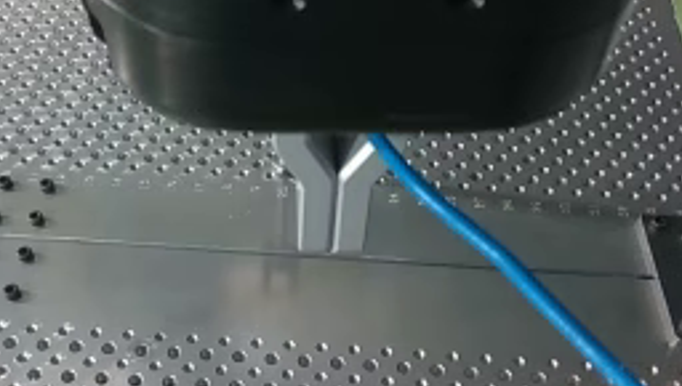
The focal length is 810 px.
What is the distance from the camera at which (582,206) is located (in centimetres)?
59.1

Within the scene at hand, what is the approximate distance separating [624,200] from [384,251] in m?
0.181

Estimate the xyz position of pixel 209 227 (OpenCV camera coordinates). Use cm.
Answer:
(-9.1, 2.4, 55.1)

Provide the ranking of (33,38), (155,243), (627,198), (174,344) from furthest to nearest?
(33,38)
(627,198)
(155,243)
(174,344)

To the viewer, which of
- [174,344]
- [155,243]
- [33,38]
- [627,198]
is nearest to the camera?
[174,344]

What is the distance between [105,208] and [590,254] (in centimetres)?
33.3

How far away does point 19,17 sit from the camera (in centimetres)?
68.1

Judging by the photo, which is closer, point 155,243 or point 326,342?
point 326,342

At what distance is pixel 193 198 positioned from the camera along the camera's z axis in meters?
0.566

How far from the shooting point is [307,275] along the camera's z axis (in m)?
0.532

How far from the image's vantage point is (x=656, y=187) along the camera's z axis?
60.8 centimetres

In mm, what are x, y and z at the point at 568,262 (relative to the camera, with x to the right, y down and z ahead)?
(152, 46, 558)

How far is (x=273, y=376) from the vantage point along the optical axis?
0.482m

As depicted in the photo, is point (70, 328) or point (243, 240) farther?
point (243, 240)

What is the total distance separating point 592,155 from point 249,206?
0.858 feet

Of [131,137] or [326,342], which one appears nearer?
[326,342]

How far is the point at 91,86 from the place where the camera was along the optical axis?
0.632 meters

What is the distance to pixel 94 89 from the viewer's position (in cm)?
63.1

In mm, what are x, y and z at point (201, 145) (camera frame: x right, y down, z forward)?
(-105, -36, 600)

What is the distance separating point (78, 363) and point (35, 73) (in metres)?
0.271

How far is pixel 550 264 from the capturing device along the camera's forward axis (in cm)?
55.6

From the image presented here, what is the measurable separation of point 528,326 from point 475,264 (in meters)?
0.053

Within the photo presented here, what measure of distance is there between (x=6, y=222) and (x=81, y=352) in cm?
11.9
